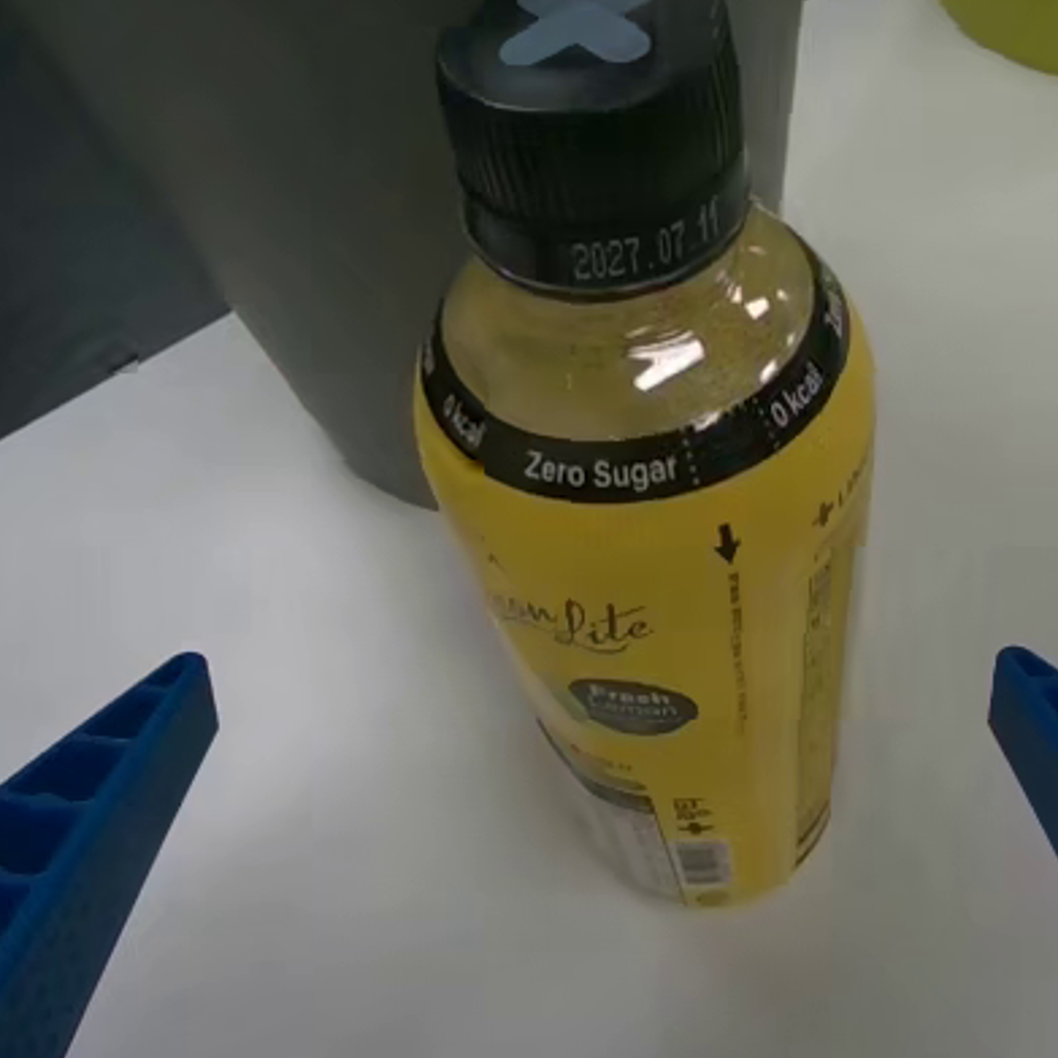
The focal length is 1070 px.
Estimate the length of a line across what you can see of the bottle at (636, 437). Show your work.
True span ≈ 5.7 cm
Edge pixels: (448, 518), (864, 340)
Span in the image = √((864 − 448)² + (518 − 340)²) = 452 px
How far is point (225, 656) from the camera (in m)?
0.299
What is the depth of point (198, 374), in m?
0.374
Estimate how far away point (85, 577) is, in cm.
32.2
